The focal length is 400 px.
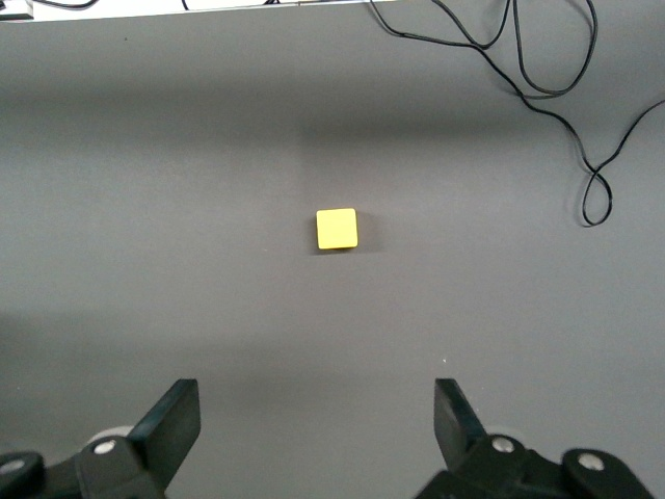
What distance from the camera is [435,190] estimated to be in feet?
1.82

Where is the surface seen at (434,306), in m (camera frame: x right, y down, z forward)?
(0.139, 0.077, 0.563)

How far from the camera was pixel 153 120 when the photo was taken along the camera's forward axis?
575mm

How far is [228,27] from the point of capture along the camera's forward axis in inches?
22.13

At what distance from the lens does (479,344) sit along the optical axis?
1.842 feet

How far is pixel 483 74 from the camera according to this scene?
1.785 ft

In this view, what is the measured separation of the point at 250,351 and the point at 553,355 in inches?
16.80

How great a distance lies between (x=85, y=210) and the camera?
1.927 ft

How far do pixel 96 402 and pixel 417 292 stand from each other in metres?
0.51

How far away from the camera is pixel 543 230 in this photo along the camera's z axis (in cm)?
54.9

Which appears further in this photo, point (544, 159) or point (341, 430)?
point (341, 430)

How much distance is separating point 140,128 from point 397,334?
0.47m

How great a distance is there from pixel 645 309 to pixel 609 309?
48 millimetres

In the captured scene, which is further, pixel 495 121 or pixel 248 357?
pixel 248 357

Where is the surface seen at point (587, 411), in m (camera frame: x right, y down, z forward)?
(0.353, 0.224, 0.556)

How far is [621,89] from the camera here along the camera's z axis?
534 mm

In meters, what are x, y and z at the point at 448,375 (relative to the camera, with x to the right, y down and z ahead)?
(0.160, 0.176, 0.566)

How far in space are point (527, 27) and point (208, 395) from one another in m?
0.68

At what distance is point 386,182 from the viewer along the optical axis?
55.9 cm

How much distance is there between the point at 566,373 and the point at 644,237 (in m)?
0.21
